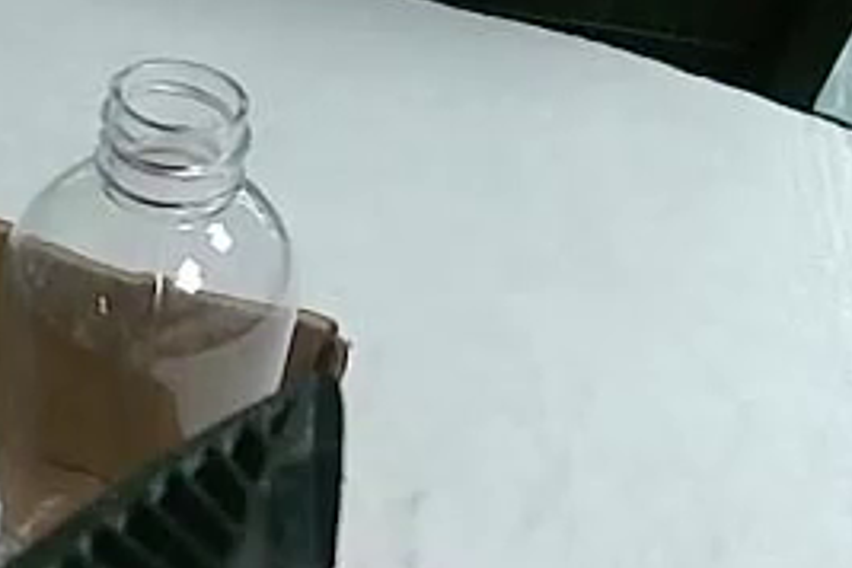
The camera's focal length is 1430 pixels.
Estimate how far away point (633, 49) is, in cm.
66.0
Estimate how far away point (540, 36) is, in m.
0.465
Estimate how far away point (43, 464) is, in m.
0.204
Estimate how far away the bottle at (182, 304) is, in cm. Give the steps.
Physical size ≈ 4.0 cm
Opposite edges: (4, 290), (293, 313)
Size in the image = √((293 − 4)² + (313 − 290)²) = 290 px
Distance from the camera = focal length × physical size / size in the image = 1430 × 4.0 / 290 = 19.7 cm
